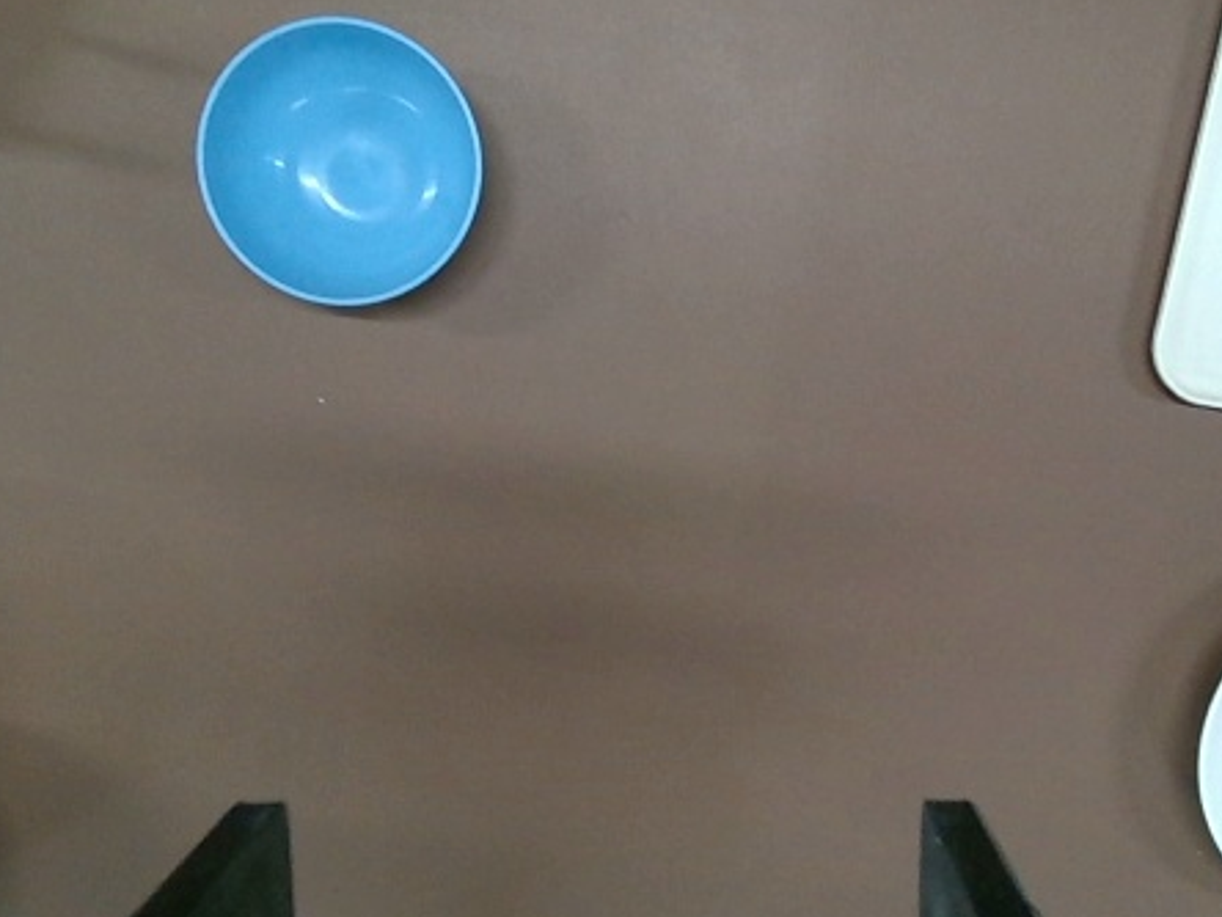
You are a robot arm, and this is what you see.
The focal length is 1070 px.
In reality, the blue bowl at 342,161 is 13 cm wide.
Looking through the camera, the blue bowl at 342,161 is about 54 cm away.
